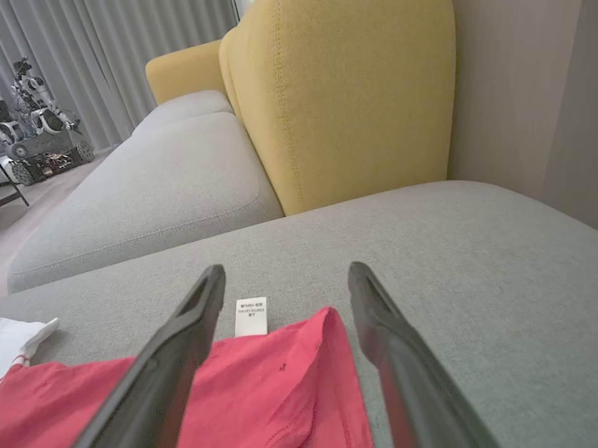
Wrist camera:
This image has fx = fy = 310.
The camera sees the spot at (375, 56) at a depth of 18 inches.
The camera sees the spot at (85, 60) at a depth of 118 inches.
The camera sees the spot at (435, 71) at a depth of 19 inches.
